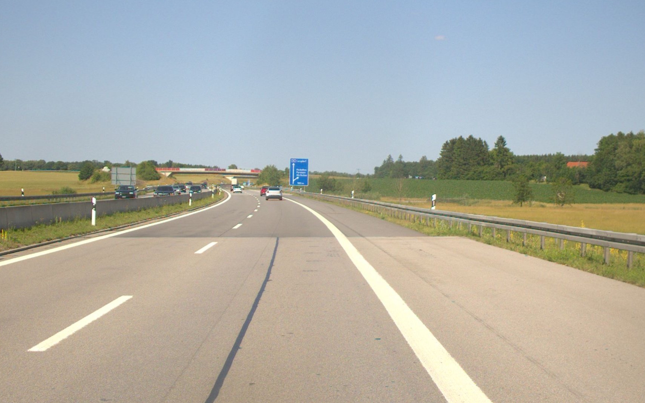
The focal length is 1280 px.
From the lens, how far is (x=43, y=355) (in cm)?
1186

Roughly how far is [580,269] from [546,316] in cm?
892

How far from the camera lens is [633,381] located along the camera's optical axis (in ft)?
33.8

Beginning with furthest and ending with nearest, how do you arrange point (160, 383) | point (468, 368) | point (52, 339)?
point (52, 339) > point (468, 368) > point (160, 383)

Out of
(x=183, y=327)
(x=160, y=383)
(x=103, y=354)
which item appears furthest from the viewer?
(x=183, y=327)

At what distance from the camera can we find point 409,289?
19.4 m

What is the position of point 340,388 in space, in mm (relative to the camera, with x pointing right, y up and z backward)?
(143, -1441, -9916)

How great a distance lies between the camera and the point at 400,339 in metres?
13.1

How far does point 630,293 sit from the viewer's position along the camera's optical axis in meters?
19.0

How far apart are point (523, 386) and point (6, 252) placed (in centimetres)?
2175

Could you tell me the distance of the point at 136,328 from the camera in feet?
46.1

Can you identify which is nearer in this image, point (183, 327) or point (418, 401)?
point (418, 401)

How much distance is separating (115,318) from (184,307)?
1601 mm

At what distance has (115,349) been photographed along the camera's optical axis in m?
12.2

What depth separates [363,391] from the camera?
9733 millimetres

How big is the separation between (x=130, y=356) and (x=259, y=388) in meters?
2.26

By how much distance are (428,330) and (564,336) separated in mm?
1550

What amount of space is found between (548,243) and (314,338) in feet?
56.5

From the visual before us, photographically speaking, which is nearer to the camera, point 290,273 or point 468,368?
point 468,368

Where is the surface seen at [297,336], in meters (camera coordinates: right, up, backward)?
(-0.26, -1.39, -13.26)

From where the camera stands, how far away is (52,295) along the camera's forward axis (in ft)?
60.1

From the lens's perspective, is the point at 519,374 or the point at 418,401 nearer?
the point at 418,401

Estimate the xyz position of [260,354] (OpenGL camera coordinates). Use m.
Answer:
(-0.57, -1.40, -11.85)
